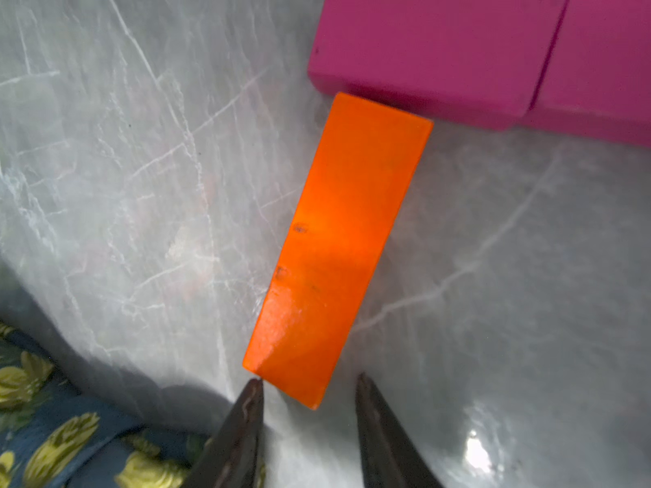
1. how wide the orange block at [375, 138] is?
roughly 0.027 metres
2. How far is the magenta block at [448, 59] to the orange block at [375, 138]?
roughly 0.025 metres
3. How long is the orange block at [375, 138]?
roughly 0.085 metres
